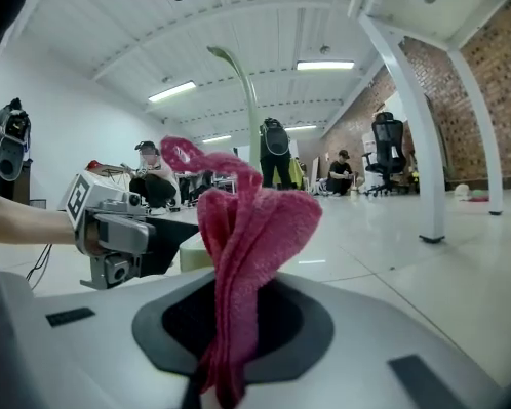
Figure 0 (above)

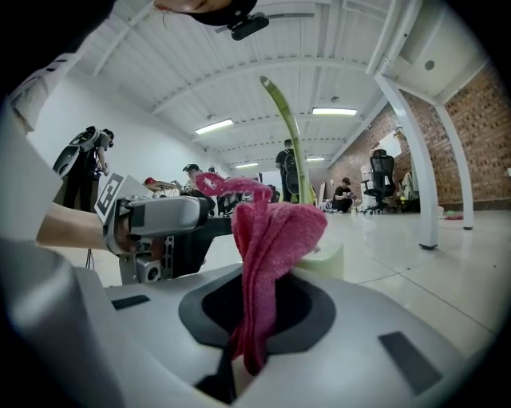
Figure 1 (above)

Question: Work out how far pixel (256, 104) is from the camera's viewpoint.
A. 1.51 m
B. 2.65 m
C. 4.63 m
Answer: B

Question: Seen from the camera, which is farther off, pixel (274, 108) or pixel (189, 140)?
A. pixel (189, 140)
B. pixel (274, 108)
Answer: A

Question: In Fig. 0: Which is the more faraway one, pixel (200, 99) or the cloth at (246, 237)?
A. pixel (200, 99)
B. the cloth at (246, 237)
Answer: A

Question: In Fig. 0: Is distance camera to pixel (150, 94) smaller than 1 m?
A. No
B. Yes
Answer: A

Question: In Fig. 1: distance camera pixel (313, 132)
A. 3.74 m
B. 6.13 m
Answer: A

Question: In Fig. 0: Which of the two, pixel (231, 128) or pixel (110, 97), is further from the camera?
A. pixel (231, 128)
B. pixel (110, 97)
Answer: A

